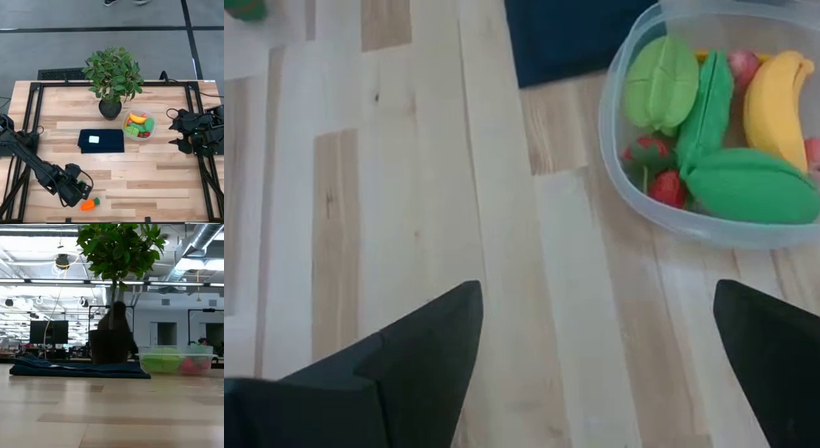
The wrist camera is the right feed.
- TCP vertical move in camera frame for the banana @ (778, 106): up
- gripper advance to level with the banana @ (778, 106) (cm): 18.5
- the banana @ (778, 106) horizontal offset from tool tip (cm; use signs: + is right): 13.5
